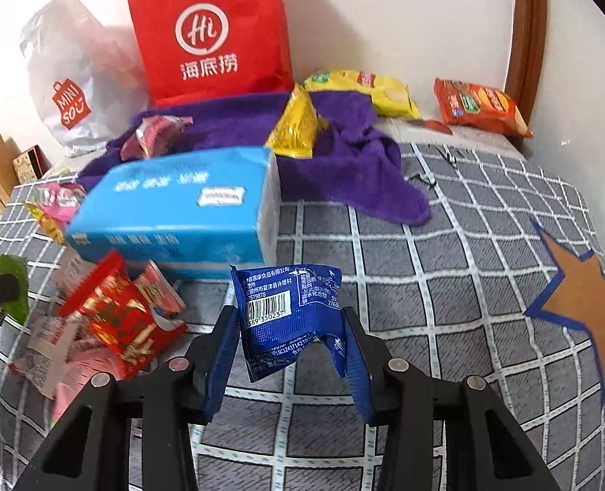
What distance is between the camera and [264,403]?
0.124 meters

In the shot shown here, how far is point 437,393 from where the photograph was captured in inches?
2.62

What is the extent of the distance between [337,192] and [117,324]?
0.185 metres

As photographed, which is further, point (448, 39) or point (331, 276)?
point (448, 39)

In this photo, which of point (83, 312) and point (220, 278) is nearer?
point (83, 312)

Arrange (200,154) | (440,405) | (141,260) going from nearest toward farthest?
1. (440,405)
2. (141,260)
3. (200,154)

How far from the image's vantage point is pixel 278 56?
0.307 meters

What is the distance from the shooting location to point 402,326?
0.150 metres

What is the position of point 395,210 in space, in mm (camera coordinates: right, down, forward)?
(74, -28, 207)

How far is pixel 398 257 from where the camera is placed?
0.184 m

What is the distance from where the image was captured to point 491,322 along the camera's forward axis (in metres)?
0.140

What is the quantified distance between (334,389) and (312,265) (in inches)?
2.77

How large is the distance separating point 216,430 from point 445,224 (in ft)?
0.701

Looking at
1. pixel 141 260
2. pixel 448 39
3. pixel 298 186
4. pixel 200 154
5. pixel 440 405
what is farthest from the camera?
pixel 448 39

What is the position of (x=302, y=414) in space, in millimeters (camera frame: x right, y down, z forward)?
(1, 86, 119)

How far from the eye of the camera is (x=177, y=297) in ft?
0.527

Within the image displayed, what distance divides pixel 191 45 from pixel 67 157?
354 millimetres

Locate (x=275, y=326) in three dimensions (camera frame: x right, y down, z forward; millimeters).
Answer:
(-10, 32, 104)

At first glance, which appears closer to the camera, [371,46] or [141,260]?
[141,260]

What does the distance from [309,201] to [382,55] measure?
36.7 cm

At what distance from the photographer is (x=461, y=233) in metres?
0.191

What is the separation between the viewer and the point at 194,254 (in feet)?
0.500

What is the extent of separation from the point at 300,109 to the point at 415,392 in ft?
0.869
